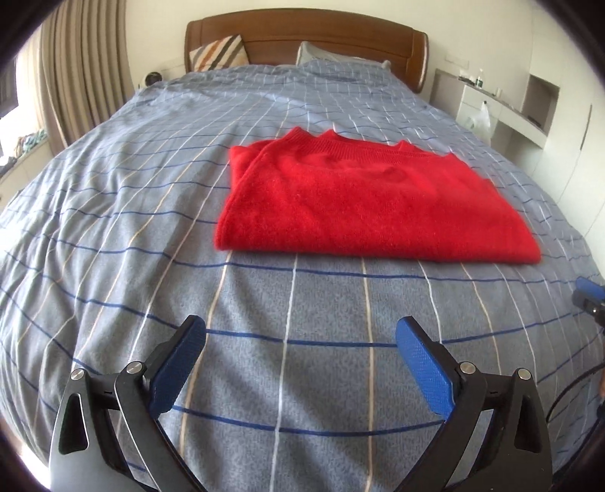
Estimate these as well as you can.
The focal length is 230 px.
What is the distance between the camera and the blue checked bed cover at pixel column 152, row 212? 20.3 cm
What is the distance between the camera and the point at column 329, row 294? 15.3 cm
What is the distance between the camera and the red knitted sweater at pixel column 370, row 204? 18.8 cm
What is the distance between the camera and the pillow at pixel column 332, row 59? 109.4 cm
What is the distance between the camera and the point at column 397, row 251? 16.9 cm
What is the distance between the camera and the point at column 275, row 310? 14.3 cm
